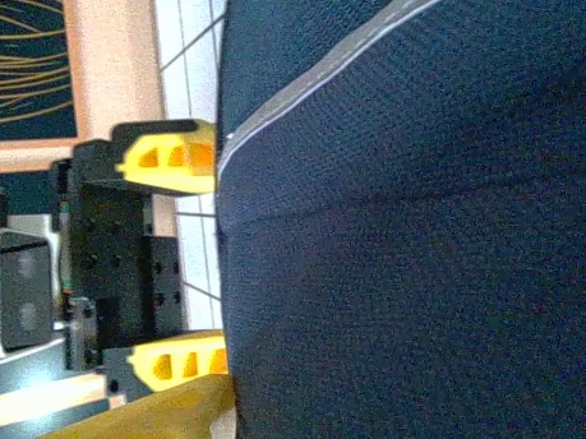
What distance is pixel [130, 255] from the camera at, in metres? 0.244
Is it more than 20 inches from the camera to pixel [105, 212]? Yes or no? no
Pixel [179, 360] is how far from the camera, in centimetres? 20.9
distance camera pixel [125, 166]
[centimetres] 21.7
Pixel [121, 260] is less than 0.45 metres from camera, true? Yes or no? yes
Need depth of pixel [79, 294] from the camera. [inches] 8.4
